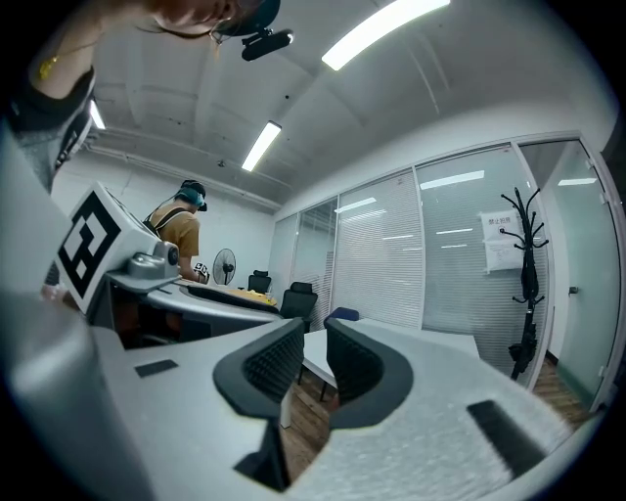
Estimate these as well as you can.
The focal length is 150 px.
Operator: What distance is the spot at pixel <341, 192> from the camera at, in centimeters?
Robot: 212.5
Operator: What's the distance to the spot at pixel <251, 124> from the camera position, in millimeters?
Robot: 2324
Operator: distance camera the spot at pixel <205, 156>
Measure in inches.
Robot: 114.4
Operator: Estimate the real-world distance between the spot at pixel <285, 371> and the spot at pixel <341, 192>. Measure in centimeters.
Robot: 226.8
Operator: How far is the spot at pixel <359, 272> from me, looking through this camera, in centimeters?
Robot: 163.9
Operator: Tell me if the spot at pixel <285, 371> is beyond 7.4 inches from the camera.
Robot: no
